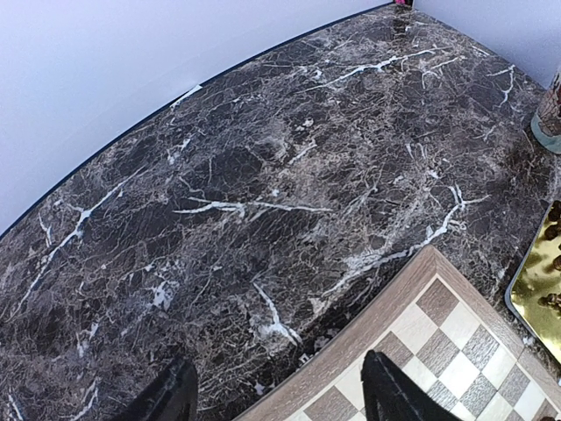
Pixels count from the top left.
**Question:** Am I to the right of the gold tray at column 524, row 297, meaning I should slide left?
**Answer:** No

**Question:** How far should the end effector advance along its axis to be level with the gold tray, in centimetres?
**Answer:** 11.1

